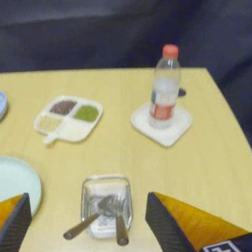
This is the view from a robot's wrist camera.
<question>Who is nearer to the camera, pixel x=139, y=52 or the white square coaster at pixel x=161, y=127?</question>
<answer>The white square coaster at pixel x=161, y=127</answer>
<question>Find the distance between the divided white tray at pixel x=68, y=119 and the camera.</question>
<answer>0.590 m</answer>
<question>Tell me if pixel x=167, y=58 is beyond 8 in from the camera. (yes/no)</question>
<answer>Yes</answer>
